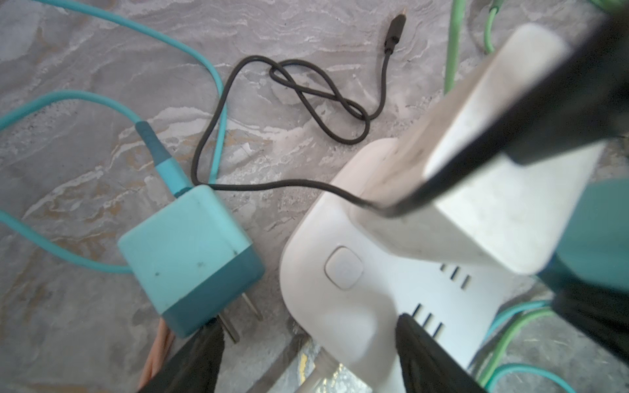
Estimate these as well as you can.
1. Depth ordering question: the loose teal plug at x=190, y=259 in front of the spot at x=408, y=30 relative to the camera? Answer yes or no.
yes
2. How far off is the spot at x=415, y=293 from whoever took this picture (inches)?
4 in
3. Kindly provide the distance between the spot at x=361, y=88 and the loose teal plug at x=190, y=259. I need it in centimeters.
13 cm
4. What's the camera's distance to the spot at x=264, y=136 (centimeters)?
13 cm
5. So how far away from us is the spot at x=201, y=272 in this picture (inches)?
3 in
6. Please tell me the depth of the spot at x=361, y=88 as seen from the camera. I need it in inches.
6 in
